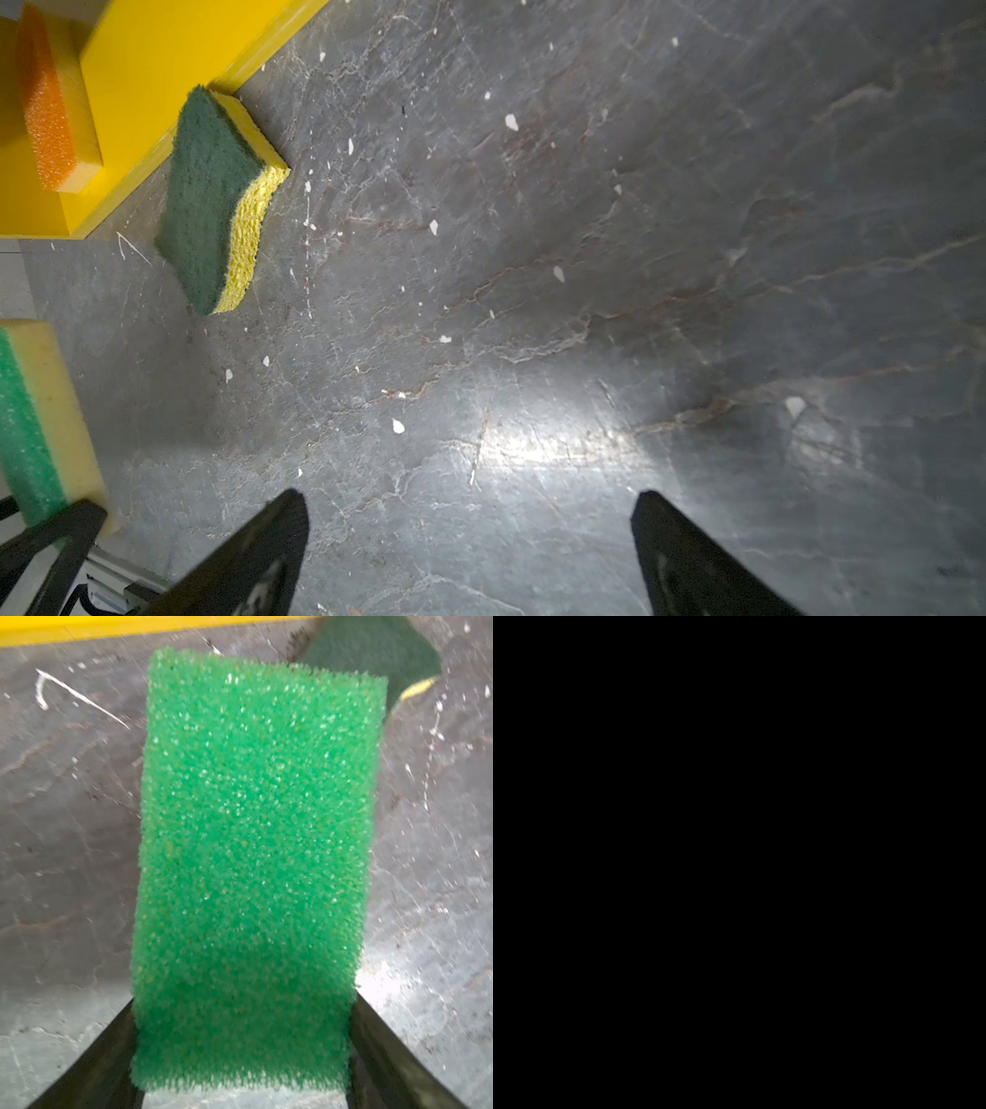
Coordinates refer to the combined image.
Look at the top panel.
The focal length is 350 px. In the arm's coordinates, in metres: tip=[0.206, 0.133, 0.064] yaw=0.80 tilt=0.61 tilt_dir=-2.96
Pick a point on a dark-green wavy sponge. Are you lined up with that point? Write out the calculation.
Dark-green wavy sponge: pixel (208, 203)
Where the gripper would land if it went straight down: (534, 422)
Offset right in the image ≈ -0.185 m
Offset up in the image ≈ 0.093 m
Image right, in the arm's axes = (cos(yaw), sin(yaw)) = (cos(0.80), sin(0.80)) = (0.697, 0.717)
Image up, in the arm's axes = (-sin(yaw), cos(yaw)) = (-0.717, 0.697)
Move = offset right × image right + offset up × image up = -0.185 × (0.697, 0.717) + 0.093 × (-0.717, 0.697) = (-0.196, -0.068) m
New position = tip + move = (0.206, 0.133) + (-0.196, -0.068) = (0.010, 0.065) m
Length of the move = √((-0.196)² + (-0.068)²) = 0.207 m
Lined up (within 0.02 m)? 0.207 ≥ 0.02, so no
